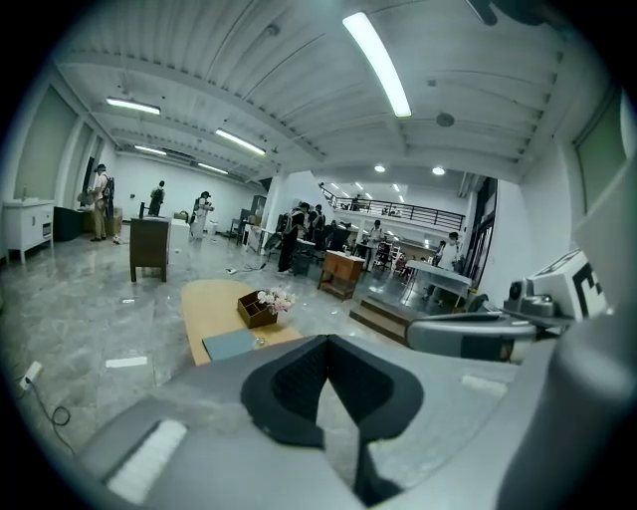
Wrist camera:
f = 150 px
(1) i need the depth for the spot at 351,130
[m] Number only.
Solution: 1.95
(2) From the camera, how far is the table at 214,304, in m? Number only.
Solution: 0.73
(3) Range to the spot at 430,149, in m? Number only.
Solution: 1.68
(4) Going by depth from the camera, is the spot at 194,312 the nearer one relative to the spot at 282,280? Write 1 for yes and 0 for no.
Solution: 1
(5) From where the camera sits, does the spot at 277,280 lie nearer than the spot at 299,255? Write 1 for yes and 0 for no.
Solution: 1
(6) Please tell me the depth of the spot at 296,162 as seen from the camera. [m] Number only.
Solution: 3.49
